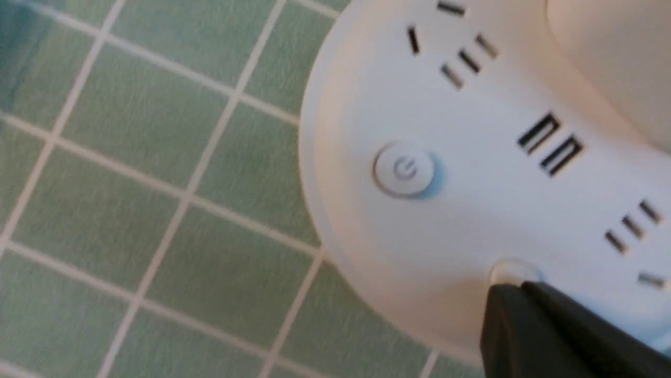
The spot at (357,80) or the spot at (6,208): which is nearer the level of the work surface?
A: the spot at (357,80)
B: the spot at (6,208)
B
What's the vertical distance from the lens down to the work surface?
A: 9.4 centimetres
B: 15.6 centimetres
B
